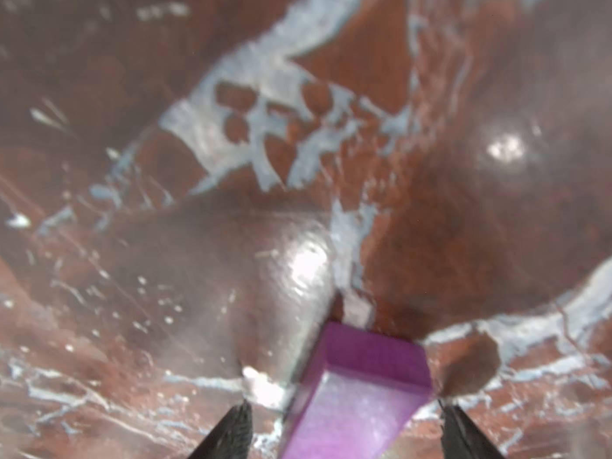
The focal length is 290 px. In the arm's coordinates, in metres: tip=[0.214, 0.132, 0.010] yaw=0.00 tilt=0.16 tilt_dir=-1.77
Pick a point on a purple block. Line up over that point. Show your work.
Purple block: pixel (366, 384)
Spot straight below the gripper: (348, 416)
Error right in the image ≈ 0.005 m
Error up in the image ≈ 0.030 m
Image right, in the arm's axes = (cos(yaw), sin(yaw)) = (cos(0.00), sin(0.00)) = (1.000, 0.000)
Image up, in the arm's axes = (-sin(yaw), cos(yaw)) = (0.000, 1.000)
Move = error right × image right + error up × image up = 0.005 × (1.000, 0.000) + 0.030 × (0.000, 1.000) = (0.005, 0.030) m
Goal = tip + move = (0.214, 0.132) + (0.005, 0.030) = (0.219, 0.162) m
Length of the move = √(0.005² + 0.030²) = 0.030 m
Lined up already (within 0.02 m)? 0.030 ≥ 0.02, so no
